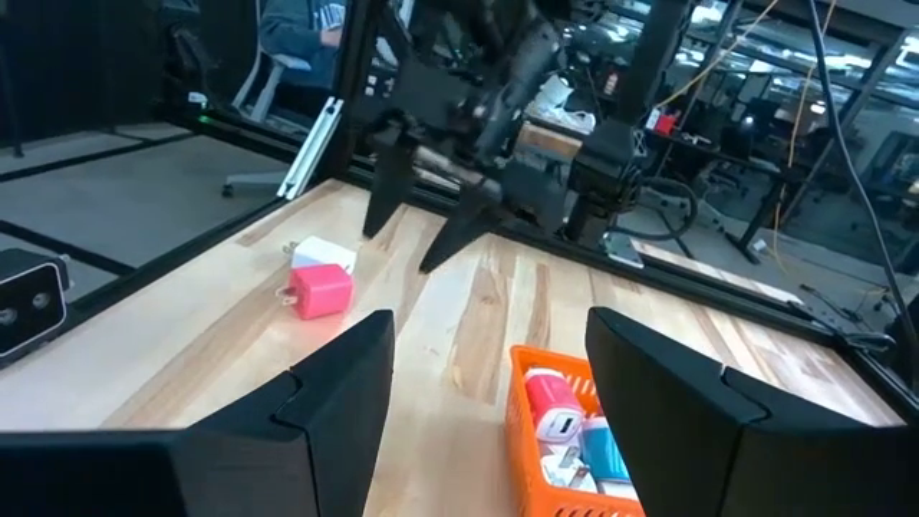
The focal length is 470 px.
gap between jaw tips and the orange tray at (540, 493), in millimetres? Distance is 166 mm.
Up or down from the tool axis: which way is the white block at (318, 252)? You'd move down.
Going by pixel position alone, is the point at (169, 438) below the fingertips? Yes.
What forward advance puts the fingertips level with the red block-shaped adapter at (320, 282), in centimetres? It's 23.7 cm.
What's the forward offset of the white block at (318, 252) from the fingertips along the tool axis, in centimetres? 29.9 cm from the fingertips.
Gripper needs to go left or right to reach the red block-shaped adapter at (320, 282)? Left, no doubt.
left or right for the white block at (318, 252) From what I can see, left.
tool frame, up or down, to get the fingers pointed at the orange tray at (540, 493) It's down.
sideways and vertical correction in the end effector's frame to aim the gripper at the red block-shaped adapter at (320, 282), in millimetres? Go 117 mm left and 93 mm down.
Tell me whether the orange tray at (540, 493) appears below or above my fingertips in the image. The orange tray at (540, 493) appears below the fingertips in the image.
